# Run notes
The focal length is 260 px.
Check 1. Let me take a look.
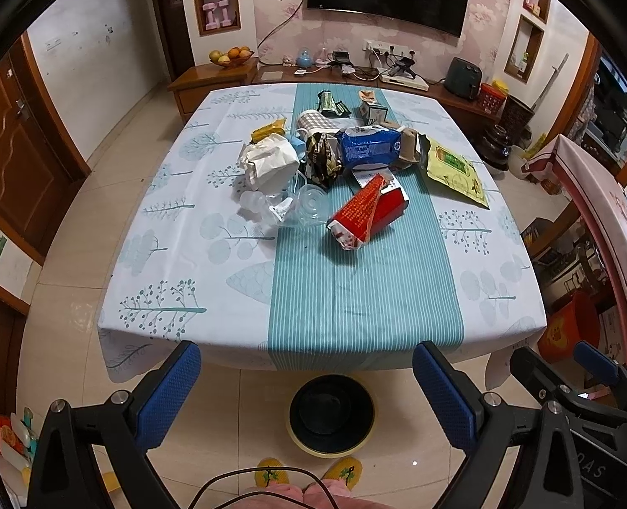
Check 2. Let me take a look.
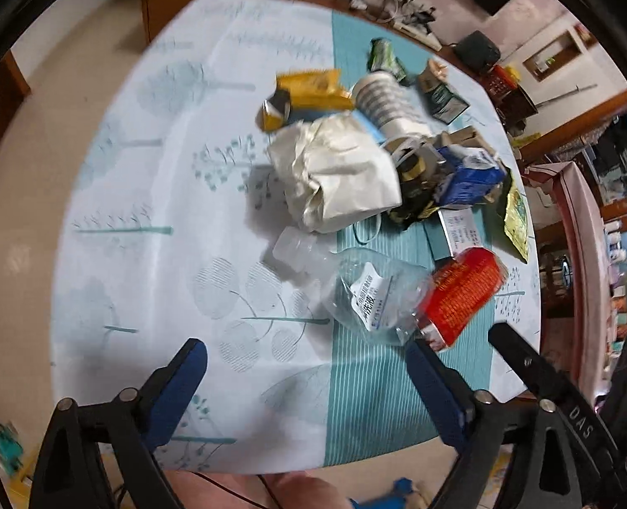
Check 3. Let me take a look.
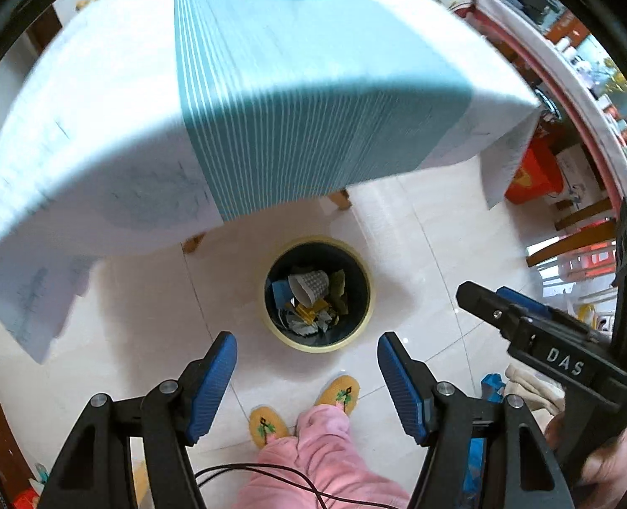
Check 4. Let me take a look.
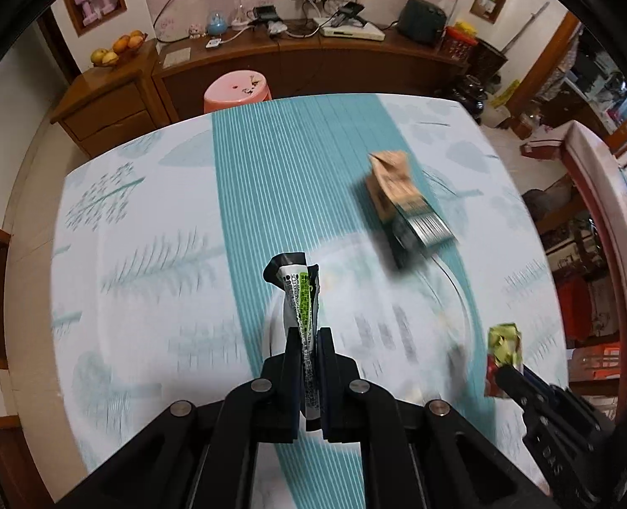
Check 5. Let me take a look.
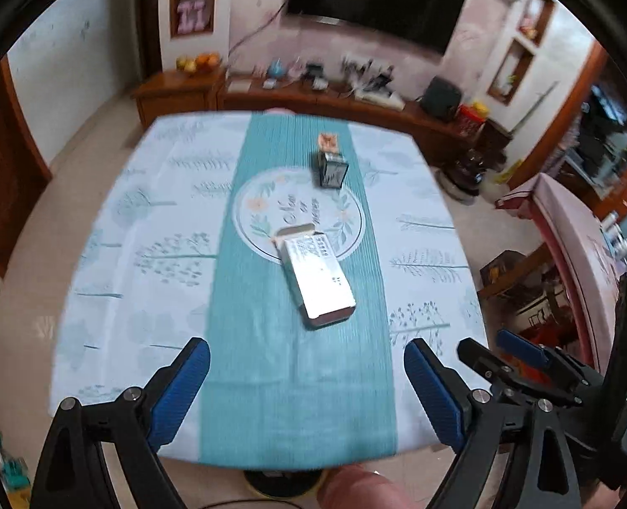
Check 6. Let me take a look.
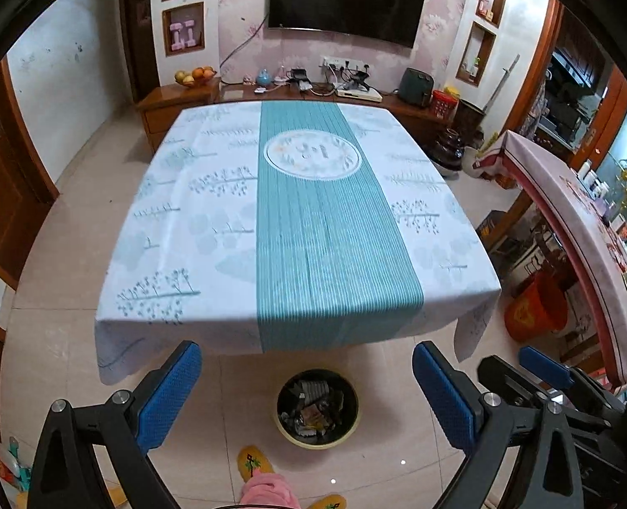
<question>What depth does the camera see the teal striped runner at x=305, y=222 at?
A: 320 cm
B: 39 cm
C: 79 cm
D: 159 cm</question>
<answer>B</answer>
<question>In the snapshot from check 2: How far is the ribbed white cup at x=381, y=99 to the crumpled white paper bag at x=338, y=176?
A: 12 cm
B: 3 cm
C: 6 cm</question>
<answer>A</answer>
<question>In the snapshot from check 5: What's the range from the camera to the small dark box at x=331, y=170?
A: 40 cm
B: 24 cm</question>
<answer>A</answer>
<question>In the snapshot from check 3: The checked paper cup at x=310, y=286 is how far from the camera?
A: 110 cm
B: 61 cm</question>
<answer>B</answer>
